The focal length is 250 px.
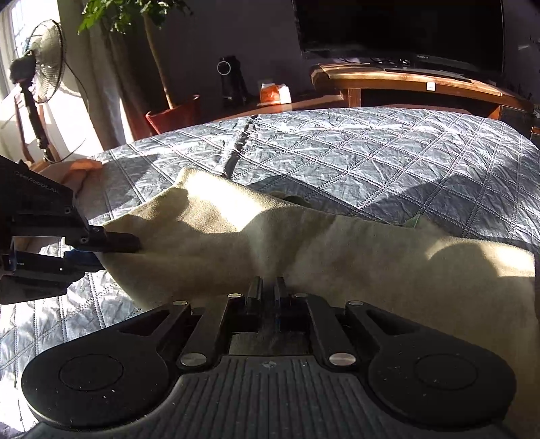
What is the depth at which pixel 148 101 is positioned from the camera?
3.420 feet

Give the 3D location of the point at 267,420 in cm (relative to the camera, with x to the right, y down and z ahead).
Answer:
(0.0, 3.7, 3.8)

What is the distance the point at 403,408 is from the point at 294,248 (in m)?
0.121

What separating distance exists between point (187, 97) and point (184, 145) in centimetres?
79.2

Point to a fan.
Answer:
(44, 60)

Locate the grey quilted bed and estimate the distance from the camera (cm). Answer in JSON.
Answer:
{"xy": [371, 158], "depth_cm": 30.3}

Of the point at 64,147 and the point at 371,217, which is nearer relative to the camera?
the point at 371,217

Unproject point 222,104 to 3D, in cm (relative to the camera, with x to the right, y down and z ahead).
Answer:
(-22.0, -57.9, 108.2)

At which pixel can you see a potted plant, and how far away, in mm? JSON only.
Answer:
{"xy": [172, 115], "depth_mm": 921}

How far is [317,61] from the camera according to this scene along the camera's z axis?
1.031 meters

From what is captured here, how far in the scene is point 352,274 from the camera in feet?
0.487

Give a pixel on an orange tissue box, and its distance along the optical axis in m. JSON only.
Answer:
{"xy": [273, 93], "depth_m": 0.961}

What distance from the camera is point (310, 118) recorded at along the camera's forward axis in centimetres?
42.0

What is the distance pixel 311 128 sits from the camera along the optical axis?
0.398 meters

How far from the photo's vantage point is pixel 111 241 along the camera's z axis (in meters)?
0.160

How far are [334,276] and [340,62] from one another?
1.232 m

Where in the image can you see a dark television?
(398, 27)

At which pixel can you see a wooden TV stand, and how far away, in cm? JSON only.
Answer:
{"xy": [405, 80], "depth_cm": 72.6}

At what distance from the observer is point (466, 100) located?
75.0 cm

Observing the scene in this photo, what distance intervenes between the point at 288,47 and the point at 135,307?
4.060ft

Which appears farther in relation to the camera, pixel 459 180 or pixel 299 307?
pixel 459 180

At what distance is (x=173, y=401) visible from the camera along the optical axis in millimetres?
41
